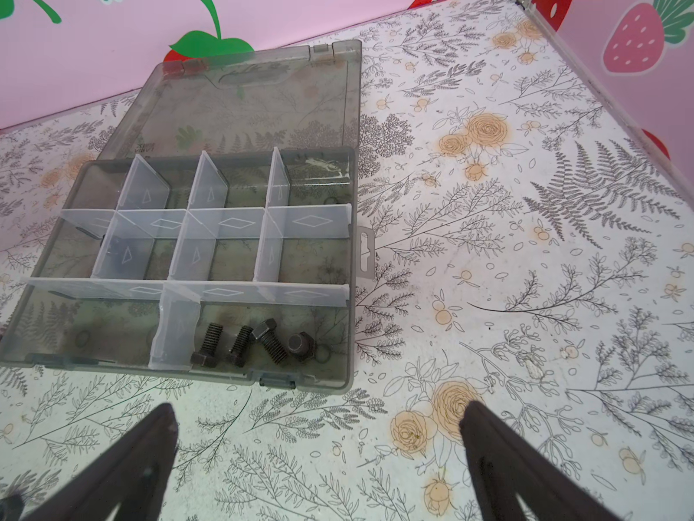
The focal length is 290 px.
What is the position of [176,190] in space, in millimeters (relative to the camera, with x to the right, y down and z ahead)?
(-201, -77, 325)

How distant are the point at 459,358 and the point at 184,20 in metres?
0.514

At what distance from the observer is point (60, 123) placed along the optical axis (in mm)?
393

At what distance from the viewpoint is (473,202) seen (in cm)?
29.9

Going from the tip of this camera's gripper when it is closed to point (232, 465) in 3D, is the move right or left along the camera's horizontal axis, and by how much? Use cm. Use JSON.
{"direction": "left", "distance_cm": 8.1}

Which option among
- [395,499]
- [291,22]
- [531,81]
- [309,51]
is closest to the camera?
[395,499]

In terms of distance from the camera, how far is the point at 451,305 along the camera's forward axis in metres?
0.263

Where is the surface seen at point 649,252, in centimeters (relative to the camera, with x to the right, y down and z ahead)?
(25.1, -0.6, 27.0)

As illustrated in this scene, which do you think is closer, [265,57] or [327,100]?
[327,100]

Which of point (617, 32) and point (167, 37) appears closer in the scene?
point (617, 32)

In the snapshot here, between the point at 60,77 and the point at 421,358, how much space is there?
599mm

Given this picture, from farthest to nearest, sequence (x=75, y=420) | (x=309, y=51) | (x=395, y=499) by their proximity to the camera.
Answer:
(x=309, y=51), (x=75, y=420), (x=395, y=499)

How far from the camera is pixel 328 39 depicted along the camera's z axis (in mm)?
410

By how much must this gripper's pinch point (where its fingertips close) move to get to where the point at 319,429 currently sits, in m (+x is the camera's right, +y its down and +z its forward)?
(-0.013, 0.076, 0.138)

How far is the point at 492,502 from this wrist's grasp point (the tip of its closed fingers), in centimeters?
5.2

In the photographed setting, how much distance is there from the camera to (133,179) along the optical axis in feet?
0.885

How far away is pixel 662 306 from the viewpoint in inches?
9.98

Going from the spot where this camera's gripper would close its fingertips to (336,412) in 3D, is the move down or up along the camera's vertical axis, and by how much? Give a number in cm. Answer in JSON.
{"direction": "down", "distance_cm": 6.5}

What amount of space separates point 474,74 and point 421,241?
0.732 ft

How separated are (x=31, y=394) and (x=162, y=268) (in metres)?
0.159

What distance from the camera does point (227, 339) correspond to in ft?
0.853

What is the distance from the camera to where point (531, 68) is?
35.9 centimetres

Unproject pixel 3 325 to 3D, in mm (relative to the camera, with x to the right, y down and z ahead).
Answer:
(-368, 65, 281)

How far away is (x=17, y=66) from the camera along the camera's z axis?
0.362 meters

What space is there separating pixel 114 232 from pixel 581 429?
0.402m

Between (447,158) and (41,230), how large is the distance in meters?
0.484

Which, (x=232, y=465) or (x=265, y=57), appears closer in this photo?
(x=232, y=465)
